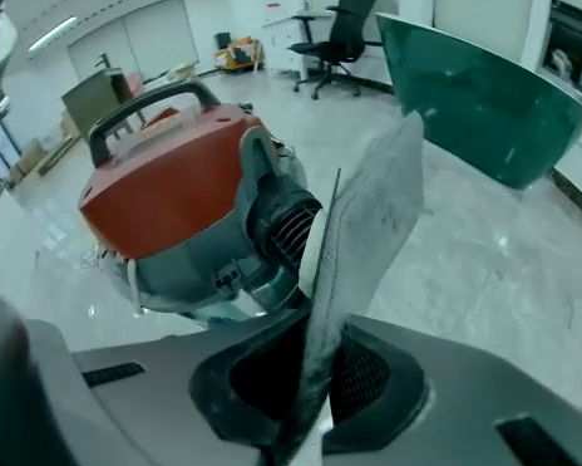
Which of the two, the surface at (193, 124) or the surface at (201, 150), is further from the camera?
the surface at (193, 124)

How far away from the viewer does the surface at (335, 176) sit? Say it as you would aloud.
seventy-four centimetres

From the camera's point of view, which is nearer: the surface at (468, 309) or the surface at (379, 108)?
the surface at (468, 309)

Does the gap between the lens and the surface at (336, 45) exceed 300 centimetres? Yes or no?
no

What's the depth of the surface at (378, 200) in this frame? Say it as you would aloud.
eleven centimetres

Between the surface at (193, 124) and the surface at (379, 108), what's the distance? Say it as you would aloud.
one hundred fifty-three centimetres

